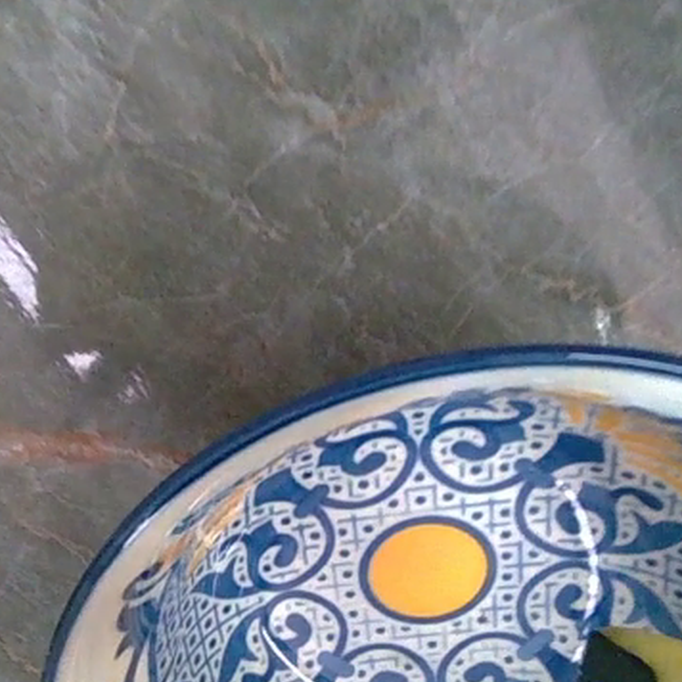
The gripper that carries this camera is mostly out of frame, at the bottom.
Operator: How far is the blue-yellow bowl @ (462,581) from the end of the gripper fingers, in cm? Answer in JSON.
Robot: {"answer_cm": 6.3}
